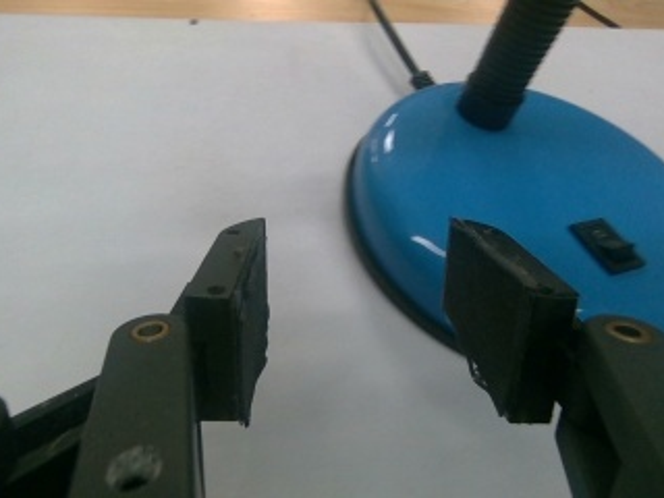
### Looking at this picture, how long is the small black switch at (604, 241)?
~0.8 in

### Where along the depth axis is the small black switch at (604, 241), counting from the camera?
~5.8 in

